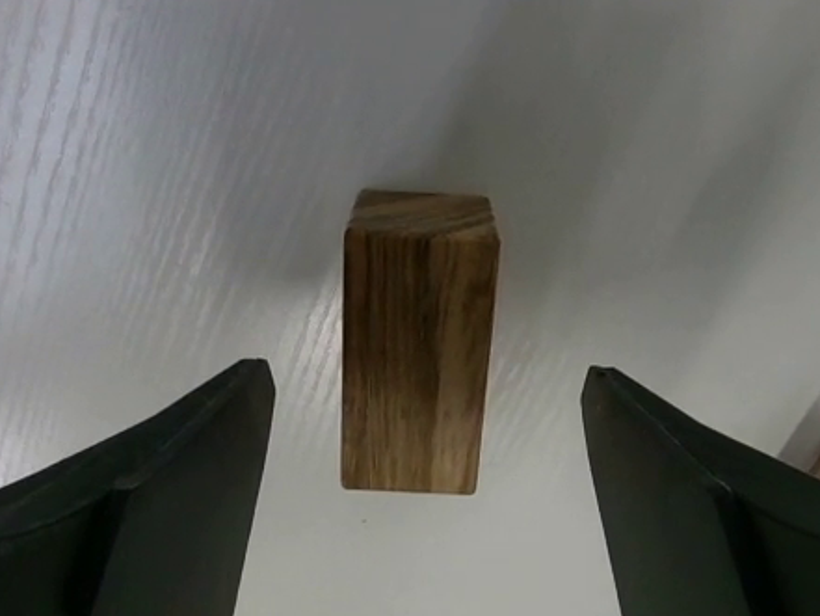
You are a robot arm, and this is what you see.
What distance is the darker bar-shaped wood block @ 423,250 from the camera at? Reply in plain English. Close to 13.7 cm.
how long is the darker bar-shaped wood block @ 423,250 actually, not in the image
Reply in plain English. Around 6.4 cm, longest side.
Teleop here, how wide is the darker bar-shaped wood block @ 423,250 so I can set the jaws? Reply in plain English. Approximately 2.9 cm.
